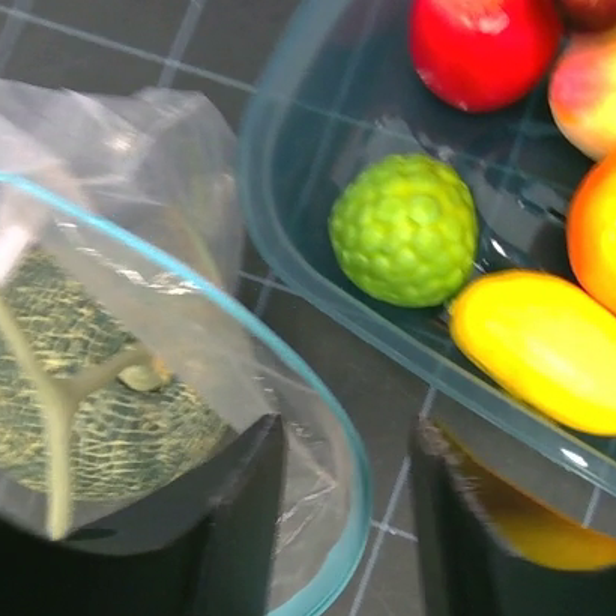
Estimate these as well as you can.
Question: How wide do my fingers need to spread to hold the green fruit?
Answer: Approximately 73 mm

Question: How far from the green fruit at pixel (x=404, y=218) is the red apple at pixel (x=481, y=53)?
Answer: Approximately 95 mm

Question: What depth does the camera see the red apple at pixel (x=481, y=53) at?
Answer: Approximately 285 mm

